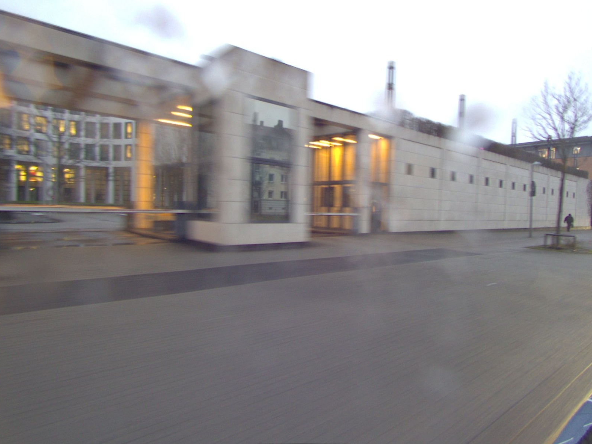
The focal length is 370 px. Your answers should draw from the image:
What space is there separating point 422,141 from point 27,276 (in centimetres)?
1888

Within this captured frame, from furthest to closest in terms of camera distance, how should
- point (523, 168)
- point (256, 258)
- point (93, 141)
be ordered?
point (93, 141) → point (523, 168) → point (256, 258)

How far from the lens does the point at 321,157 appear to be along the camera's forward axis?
19.9 metres

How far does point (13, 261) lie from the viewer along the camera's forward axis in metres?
7.56

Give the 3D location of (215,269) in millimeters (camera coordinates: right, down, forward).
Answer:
(-1634, 927, 7490)

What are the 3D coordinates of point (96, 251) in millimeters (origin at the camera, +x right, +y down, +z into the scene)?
(-4971, 713, 9282)

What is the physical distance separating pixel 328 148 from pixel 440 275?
15.8m

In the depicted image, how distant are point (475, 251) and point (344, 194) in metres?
7.23

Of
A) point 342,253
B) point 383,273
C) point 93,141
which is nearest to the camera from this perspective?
point 383,273

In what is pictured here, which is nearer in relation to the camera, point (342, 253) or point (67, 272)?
point (67, 272)

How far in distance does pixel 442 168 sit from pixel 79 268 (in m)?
19.9

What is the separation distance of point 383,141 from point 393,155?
0.97 meters

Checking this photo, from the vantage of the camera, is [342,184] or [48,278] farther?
[342,184]

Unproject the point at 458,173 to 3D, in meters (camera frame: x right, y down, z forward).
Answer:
(10.28, -2.96, 22.95)

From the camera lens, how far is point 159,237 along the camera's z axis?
42.2 ft

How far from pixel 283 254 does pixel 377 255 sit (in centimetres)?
273

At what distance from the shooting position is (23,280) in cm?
608

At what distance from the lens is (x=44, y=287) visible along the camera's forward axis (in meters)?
5.76

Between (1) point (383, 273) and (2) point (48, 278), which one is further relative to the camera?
(1) point (383, 273)

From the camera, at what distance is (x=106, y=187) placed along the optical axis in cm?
7034

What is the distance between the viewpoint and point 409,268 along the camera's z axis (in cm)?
865

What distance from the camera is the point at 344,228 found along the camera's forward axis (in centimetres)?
2069

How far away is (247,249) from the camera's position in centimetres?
1074
